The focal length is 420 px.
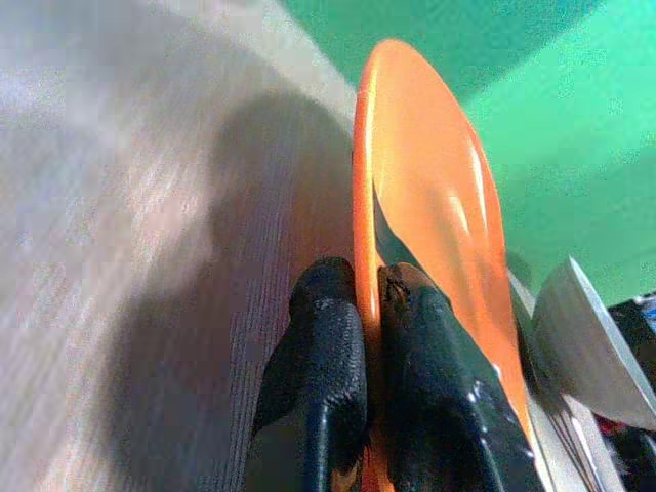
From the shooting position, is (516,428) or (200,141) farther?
(200,141)

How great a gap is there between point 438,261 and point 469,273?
45 mm

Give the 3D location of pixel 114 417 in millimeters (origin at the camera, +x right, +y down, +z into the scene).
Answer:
(-45, 36, 87)

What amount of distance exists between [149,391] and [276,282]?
0.059 meters

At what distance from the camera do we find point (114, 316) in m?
0.096

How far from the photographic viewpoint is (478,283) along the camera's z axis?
0.815 ft

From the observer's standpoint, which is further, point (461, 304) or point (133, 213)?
point (461, 304)

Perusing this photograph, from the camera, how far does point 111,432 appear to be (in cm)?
8.5

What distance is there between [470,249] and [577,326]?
0.497 feet

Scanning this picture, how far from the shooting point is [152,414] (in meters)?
0.093

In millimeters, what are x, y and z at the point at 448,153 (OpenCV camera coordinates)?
(67, -52, 239)

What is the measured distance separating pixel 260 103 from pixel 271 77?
0.033 meters

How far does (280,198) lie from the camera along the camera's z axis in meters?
0.173

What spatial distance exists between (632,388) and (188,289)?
1.069ft

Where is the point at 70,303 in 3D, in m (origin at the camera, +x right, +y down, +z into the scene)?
(-0.057, 0.013, 0.091)

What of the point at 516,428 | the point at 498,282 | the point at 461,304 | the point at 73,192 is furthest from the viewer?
the point at 498,282

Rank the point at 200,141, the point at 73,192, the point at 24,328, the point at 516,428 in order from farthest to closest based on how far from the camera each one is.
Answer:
1. the point at 200,141
2. the point at 73,192
3. the point at 24,328
4. the point at 516,428

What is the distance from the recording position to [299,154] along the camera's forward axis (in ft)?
0.674

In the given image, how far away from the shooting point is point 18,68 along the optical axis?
4.27 inches

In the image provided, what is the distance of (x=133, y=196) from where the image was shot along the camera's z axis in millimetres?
117

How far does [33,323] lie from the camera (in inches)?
3.29

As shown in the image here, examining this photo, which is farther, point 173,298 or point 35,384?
point 173,298

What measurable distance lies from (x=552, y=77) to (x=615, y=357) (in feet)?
0.718
